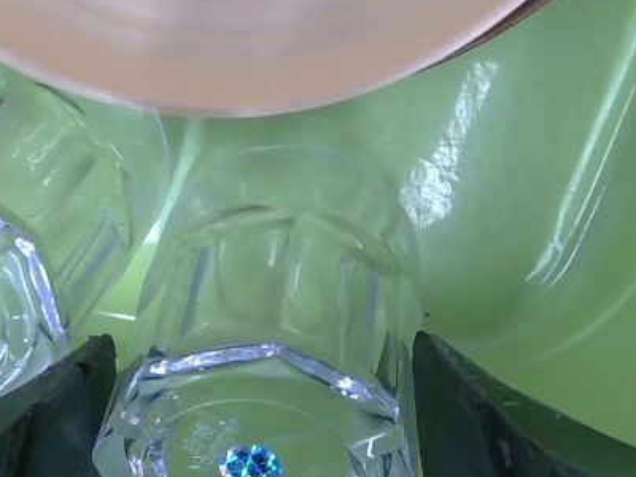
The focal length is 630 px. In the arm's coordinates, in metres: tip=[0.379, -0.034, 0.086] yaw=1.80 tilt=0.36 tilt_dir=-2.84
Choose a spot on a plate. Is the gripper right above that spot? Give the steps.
Plate: at (194, 2)
Going straight down, the gripper lands at: (264, 354)
Error right in the image ≈ -0.018 m
Error up in the image ≈ 0.073 m
Image right, in the arm's axes = (cos(yaw), sin(yaw)) = (cos(1.80), sin(1.80)) = (-0.227, 0.974)
Image up, in the arm's axes = (-sin(yaw), cos(yaw)) = (-0.974, -0.227)
Move = error right * image right + error up * image up = -0.018 * (-0.227, 0.974) + 0.073 * (-0.974, -0.227) = (-0.067, -0.034) m
New position = tip + move = (0.379, -0.034) + (-0.067, -0.034) = (0.312, -0.068) m
Distance to move = sqrt((-0.067)^2 + (-0.034)^2) = 0.075 m
Lined up (within 0.02 m)? 0.075 >= 0.02, so no
